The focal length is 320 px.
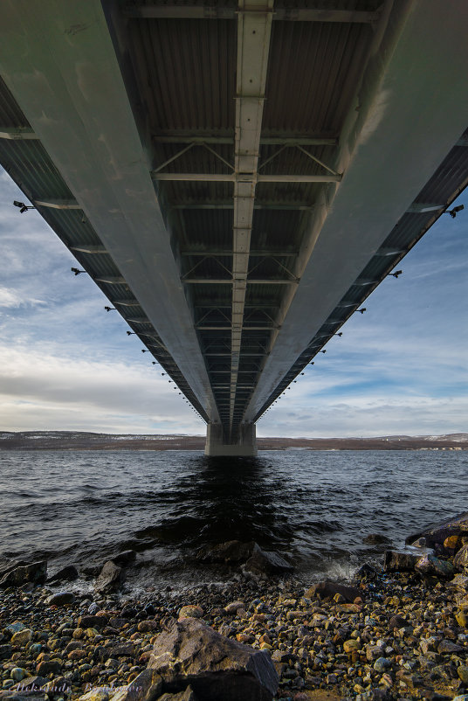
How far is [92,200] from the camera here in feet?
22.4

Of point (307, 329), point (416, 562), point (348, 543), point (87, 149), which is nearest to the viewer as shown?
point (87, 149)

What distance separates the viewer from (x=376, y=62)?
4.66 metres

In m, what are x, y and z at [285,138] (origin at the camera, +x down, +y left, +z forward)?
(-4.25, -1.03, 6.35)

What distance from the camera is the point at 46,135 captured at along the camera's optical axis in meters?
5.33

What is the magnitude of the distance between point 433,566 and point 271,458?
6134 centimetres

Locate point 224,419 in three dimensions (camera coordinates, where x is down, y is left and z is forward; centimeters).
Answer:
(1046, 138, 4766)

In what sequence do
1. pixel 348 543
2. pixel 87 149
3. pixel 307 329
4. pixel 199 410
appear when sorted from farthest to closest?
pixel 199 410 > pixel 307 329 > pixel 348 543 > pixel 87 149

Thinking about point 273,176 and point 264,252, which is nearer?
point 273,176

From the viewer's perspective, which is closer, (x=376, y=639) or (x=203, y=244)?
(x=376, y=639)

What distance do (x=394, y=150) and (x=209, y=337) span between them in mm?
13111

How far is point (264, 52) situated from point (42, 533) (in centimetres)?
1386

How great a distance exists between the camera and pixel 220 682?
9.12 feet

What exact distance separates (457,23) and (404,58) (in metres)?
0.58

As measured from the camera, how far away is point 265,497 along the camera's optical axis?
18.4 metres

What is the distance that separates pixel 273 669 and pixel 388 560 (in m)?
5.14

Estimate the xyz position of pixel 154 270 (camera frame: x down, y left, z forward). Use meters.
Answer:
(-2.38, 2.38, 9.41)

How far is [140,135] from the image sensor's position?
5562 mm

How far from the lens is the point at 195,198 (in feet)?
27.1

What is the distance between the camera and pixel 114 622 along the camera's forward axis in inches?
189

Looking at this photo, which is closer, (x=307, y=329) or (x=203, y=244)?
(x=203, y=244)

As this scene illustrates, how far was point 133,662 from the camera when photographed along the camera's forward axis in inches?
143

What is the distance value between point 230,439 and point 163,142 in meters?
54.0
